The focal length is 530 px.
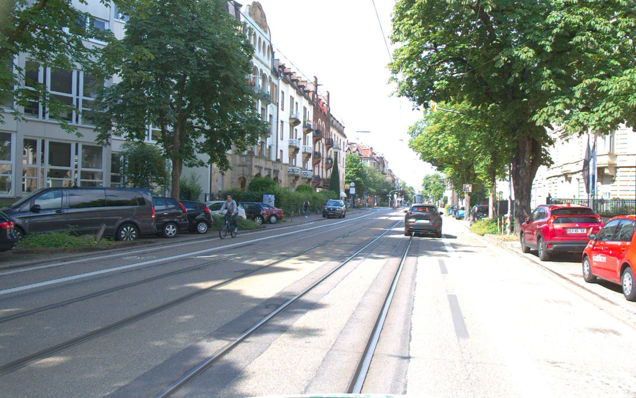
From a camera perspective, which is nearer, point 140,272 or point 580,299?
point 580,299

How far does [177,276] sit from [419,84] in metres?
21.6

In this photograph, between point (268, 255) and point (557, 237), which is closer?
point (268, 255)

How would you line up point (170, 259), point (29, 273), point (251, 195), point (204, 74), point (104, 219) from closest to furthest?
point (29, 273), point (170, 259), point (104, 219), point (204, 74), point (251, 195)

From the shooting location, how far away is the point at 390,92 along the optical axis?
3068 centimetres

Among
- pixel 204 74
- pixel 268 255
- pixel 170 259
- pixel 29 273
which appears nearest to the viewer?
pixel 29 273

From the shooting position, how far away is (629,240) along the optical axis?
384 inches

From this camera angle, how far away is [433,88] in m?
27.8

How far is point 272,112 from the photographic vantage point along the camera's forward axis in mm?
62749

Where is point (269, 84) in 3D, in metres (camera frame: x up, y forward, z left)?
(11.75, 59.30, 6.00)

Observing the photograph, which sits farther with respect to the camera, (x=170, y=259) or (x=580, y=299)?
(x=170, y=259)

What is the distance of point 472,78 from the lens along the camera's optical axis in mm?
24824

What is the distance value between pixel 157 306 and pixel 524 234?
1496 centimetres

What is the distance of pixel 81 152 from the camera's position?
2925 cm

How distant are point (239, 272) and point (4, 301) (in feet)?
14.8

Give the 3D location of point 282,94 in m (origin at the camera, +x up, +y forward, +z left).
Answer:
(12.28, 67.85, 5.20)

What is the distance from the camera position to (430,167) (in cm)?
7522

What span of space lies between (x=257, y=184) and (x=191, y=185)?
552 centimetres

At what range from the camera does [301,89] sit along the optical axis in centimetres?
7827

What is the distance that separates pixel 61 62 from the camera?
52.3 ft

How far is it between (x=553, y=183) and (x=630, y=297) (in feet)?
176

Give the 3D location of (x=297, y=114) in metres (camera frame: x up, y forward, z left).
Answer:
(10.15, 70.48, 3.37)

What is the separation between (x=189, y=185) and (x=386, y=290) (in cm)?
3756
